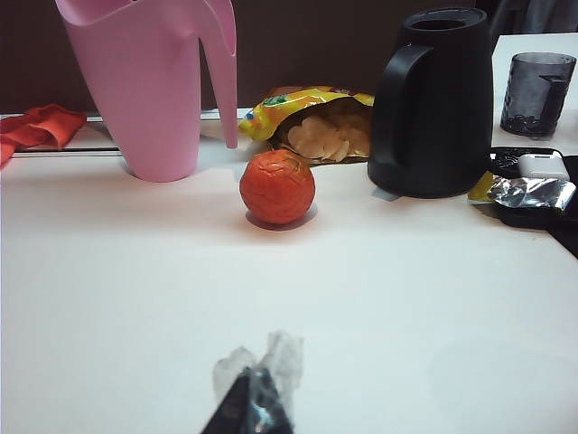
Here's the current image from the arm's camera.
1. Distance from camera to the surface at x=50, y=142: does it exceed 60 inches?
No
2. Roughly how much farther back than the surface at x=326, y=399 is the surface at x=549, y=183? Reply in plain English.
The difference in camera distance, the surface at x=549, y=183 minus the surface at x=326, y=399, is 5.9 inches.
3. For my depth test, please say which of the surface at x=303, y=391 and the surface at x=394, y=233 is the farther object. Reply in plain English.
Ranking the surface at x=303, y=391 and the surface at x=394, y=233 by depth, the farther comes out as the surface at x=394, y=233.
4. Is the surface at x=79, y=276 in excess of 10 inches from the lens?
Yes
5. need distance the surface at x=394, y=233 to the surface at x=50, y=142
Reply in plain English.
The vector from the surface at x=394, y=233 to the surface at x=50, y=142 has a length of 21.9 inches.
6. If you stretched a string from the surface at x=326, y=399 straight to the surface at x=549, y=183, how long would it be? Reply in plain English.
Measured point to point, the surface at x=326, y=399 and the surface at x=549, y=183 are 12.3 inches apart.
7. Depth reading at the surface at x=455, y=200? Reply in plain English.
The surface at x=455, y=200 sits 18.1 inches from the camera.
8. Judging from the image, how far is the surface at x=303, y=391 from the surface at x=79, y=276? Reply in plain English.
As the crow flies, the surface at x=303, y=391 to the surface at x=79, y=276 is 9.4 inches.
